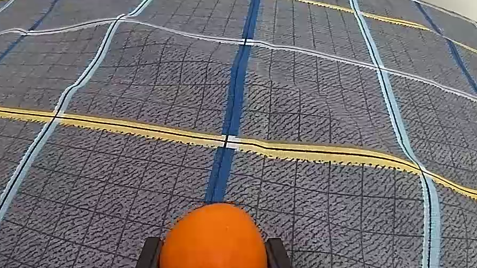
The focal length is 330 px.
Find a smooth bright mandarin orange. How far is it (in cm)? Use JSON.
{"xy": [212, 256], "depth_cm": 9.5}
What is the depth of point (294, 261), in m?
0.12
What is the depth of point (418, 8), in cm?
31.5
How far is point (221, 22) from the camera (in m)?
0.25
